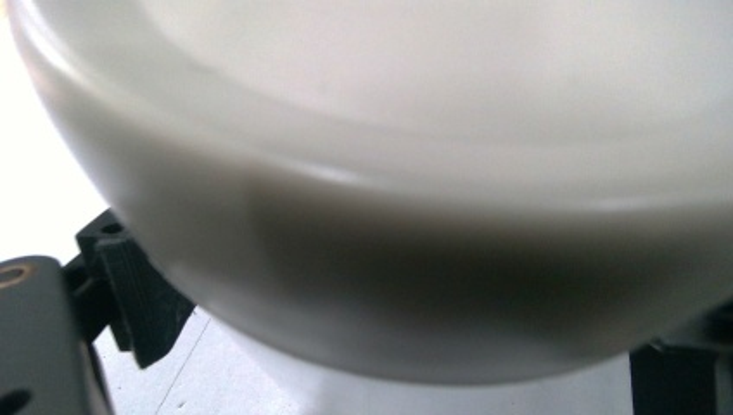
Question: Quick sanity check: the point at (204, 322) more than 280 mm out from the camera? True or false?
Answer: false

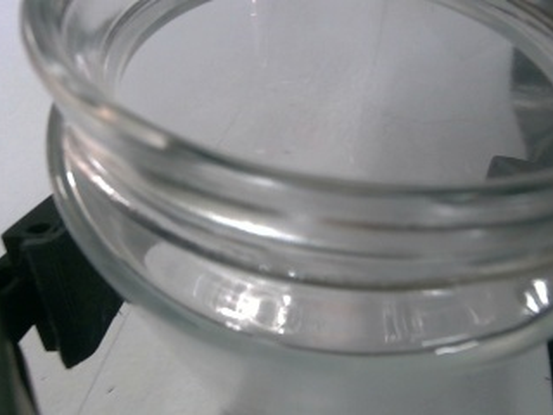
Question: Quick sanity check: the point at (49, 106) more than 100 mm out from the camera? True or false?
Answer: true

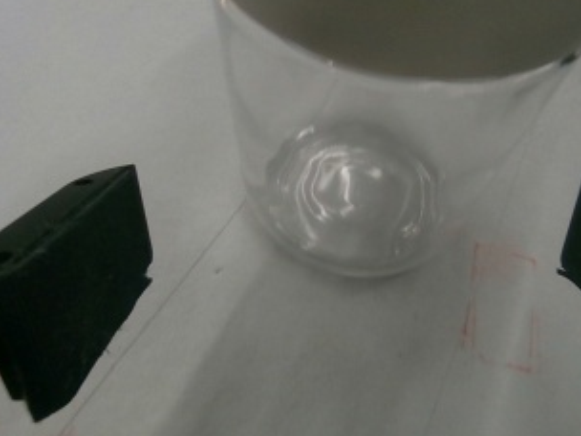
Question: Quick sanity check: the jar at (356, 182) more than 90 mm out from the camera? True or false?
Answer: true

